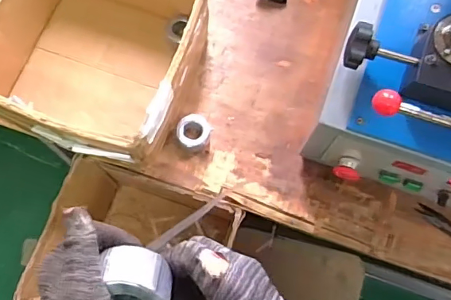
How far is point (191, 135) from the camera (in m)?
0.85
